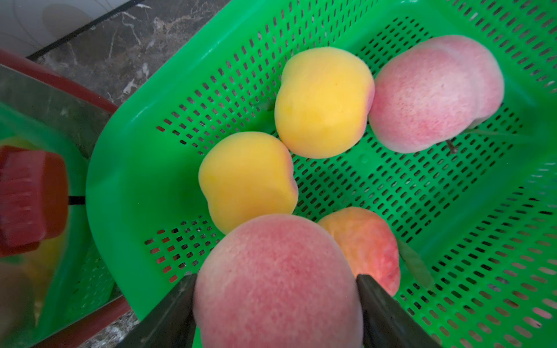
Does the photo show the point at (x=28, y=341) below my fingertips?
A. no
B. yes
B
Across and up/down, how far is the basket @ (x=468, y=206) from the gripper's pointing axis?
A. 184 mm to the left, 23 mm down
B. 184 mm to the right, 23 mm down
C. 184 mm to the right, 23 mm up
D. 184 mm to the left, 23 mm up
B
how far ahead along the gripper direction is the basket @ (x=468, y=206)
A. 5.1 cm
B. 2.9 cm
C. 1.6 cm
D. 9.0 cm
D
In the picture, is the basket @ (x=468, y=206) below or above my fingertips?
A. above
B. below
A
